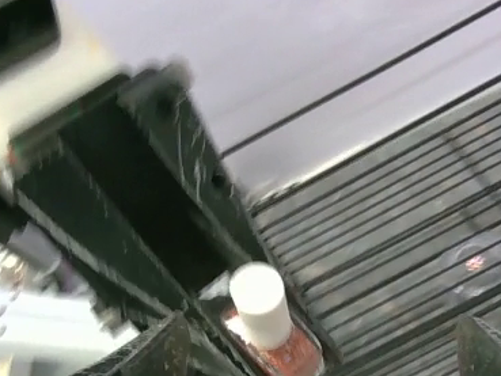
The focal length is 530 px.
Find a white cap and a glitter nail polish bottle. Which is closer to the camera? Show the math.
White cap: at (258, 295), depth: about 15.7 cm
Glitter nail polish bottle: at (283, 348), depth: about 18.3 cm
Depths: 15.7 < 18.3
Answer: white cap
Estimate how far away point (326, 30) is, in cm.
65.4
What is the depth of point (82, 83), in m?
0.186
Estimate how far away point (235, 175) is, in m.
0.788
